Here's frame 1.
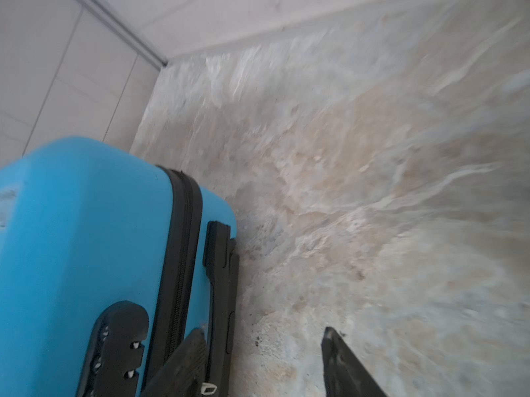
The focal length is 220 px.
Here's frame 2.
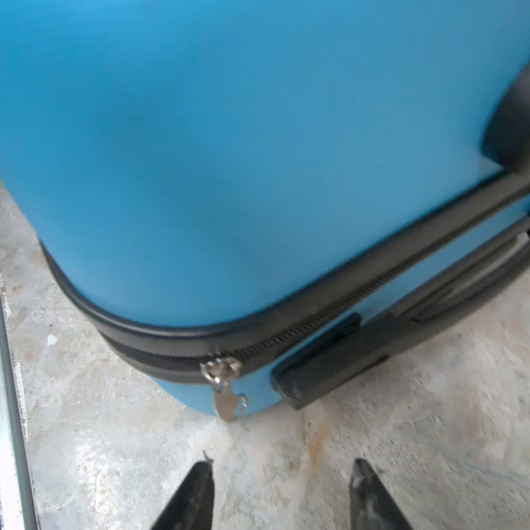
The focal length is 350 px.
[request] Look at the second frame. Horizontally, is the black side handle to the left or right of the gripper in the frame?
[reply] right
